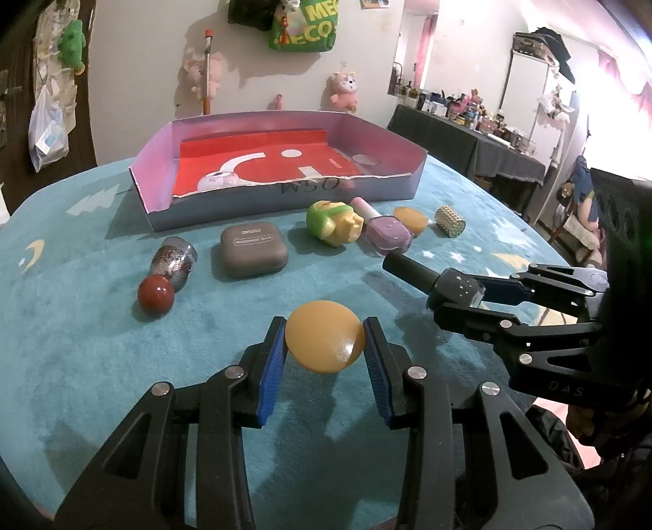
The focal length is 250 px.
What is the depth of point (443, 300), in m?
0.144
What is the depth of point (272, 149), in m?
0.382
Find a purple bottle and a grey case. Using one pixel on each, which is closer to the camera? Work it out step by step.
Purple bottle: at (386, 232), depth ~ 21.1 cm
Grey case: at (252, 247), depth ~ 17.5 cm
Comparison: 17.5 < 21.1
Closer: grey case
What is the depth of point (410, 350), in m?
0.146
